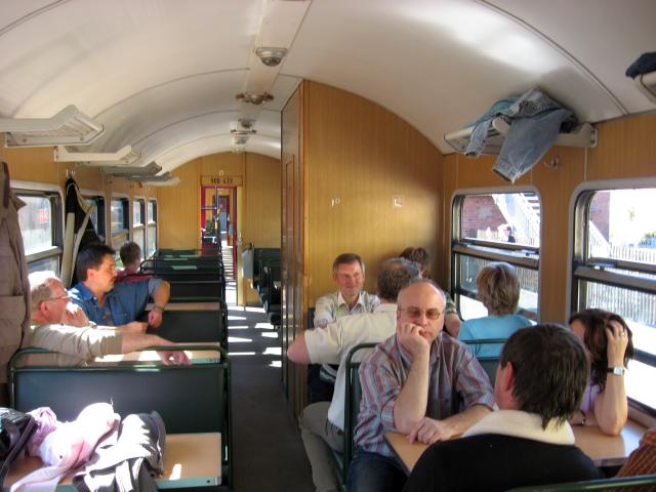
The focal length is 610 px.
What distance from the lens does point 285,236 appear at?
6.59 metres

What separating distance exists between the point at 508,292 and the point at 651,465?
176 centimetres

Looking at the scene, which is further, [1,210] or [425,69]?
[425,69]

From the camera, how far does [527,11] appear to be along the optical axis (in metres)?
2.84

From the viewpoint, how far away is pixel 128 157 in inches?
219

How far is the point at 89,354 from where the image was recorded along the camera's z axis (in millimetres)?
3174

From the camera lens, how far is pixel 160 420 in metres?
2.62

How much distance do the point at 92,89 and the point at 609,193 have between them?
3.53m

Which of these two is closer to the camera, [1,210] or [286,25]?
[1,210]

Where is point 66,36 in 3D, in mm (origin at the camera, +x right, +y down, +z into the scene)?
(-1387, -1110, 3209)

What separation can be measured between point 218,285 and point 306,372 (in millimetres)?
2198

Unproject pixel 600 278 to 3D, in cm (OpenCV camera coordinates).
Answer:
(152, 18, 338)

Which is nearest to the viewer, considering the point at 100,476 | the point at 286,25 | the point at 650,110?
the point at 100,476

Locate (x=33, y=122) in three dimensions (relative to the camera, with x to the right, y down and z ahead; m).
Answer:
(-1.71, -0.72, 3.52)

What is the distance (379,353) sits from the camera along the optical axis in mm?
2678

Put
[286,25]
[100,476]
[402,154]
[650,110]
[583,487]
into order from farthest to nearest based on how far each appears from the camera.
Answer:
[402,154] > [286,25] > [650,110] > [100,476] > [583,487]

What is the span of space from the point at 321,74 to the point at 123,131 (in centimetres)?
244

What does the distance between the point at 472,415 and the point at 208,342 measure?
2.89 m

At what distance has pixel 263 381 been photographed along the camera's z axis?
7.21 metres

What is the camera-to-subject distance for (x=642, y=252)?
3158 millimetres

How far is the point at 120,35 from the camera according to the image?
349 cm

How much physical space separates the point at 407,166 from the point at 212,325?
224 cm

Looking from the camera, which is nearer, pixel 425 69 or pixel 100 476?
pixel 100 476
